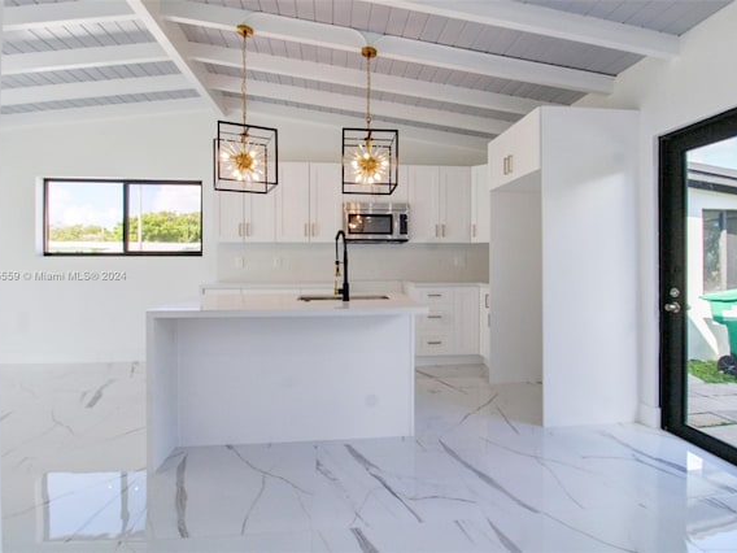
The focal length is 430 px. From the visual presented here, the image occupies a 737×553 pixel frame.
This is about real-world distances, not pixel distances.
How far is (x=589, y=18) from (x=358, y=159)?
5.33ft

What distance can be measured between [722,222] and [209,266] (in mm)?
4624

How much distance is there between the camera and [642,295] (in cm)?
297

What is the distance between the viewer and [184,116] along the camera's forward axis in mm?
4873

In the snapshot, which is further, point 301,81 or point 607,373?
point 301,81

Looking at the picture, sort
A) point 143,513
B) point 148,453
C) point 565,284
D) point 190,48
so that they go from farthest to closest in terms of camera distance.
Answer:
point 190,48, point 565,284, point 148,453, point 143,513

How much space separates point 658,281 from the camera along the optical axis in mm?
2887

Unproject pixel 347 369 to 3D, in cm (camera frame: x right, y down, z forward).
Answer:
(-14, 60, 278)

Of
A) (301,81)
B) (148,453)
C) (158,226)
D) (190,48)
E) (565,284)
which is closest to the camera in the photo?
(148,453)

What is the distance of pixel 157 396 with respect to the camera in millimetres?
2405

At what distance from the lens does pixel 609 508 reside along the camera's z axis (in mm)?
1951

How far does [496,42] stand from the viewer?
118 inches

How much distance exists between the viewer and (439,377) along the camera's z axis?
420 centimetres

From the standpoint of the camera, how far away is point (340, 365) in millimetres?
2773

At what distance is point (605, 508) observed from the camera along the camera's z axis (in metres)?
1.95

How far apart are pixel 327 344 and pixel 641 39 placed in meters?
2.73

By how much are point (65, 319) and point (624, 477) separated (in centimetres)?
539

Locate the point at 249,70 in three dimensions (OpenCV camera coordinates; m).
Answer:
(-1.11, -1.92, 4.00)

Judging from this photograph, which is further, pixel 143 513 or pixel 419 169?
pixel 419 169

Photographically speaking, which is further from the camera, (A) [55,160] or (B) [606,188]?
(A) [55,160]

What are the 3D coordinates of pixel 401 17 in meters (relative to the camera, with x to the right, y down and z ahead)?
(0.22, -1.73, 2.84)

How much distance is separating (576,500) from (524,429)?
89 cm

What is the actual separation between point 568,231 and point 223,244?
144 inches
